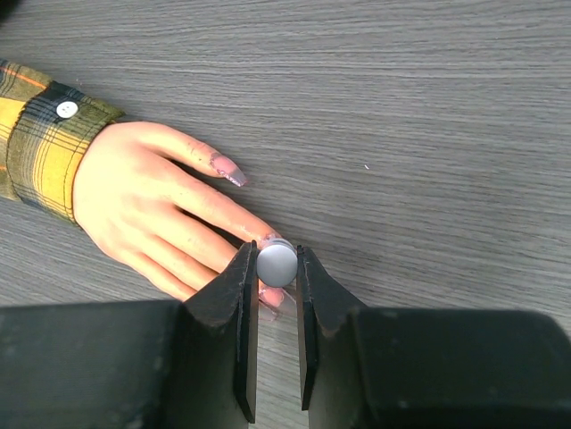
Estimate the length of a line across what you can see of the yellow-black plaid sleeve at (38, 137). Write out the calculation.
Actual size ≈ 8.7 cm
Opposite edges: (11, 198), (63, 84)
Size in pixels = √((63 − 11)² + (198 − 84)²) = 125 px
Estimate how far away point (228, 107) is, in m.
0.220
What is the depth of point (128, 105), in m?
0.251
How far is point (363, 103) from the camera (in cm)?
19.0
